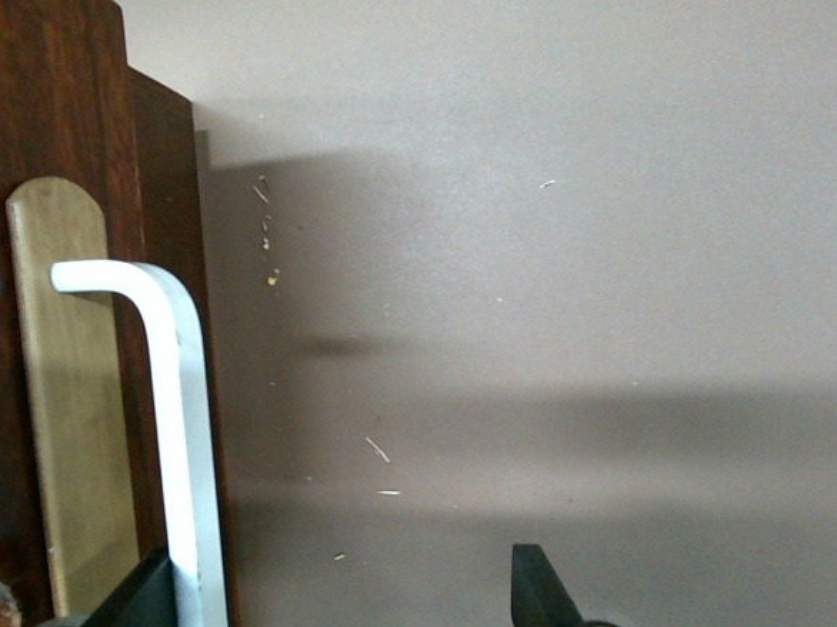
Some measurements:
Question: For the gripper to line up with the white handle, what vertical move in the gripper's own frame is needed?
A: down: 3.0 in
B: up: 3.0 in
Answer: B

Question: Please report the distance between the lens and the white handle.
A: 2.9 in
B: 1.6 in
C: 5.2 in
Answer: C

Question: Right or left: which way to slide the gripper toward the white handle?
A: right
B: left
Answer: B

